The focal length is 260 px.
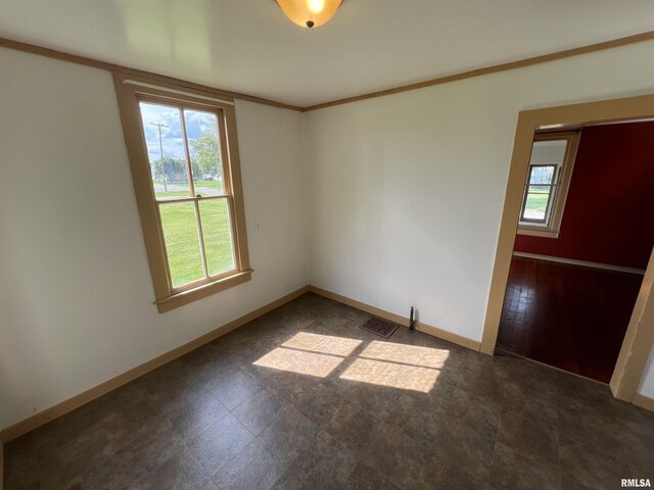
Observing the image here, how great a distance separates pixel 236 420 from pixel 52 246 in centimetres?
168

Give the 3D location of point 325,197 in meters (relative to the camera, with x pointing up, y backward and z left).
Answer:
(0.59, -3.29, 0.02)

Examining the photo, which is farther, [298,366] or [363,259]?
[363,259]

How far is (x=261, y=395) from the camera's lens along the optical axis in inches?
80.0

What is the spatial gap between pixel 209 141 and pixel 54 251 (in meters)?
1.43

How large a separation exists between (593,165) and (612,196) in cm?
56

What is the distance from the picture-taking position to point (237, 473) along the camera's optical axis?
4.93 feet

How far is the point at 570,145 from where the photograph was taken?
4.33 metres

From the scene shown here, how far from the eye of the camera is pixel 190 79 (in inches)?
83.7

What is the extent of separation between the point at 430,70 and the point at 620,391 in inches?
109

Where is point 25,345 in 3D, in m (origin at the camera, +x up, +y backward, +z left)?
(-0.65, -1.70, 1.95)

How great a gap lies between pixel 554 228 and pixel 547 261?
2.07 ft

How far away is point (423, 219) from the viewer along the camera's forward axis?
2561 millimetres

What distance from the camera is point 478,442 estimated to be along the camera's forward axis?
5.41ft

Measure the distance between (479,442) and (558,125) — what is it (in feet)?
7.23

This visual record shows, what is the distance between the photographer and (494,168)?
2.12 m

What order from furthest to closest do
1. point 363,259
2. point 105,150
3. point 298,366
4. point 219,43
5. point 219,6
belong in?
point 363,259 > point 298,366 > point 105,150 > point 219,43 > point 219,6

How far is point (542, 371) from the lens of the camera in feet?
7.32

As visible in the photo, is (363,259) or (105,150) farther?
(363,259)

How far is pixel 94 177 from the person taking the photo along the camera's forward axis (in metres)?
1.82

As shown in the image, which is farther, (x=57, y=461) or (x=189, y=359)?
(x=189, y=359)

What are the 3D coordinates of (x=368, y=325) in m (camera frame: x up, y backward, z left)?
(-0.89, -2.95, -0.46)

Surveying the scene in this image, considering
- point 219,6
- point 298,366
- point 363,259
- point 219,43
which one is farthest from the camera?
point 363,259
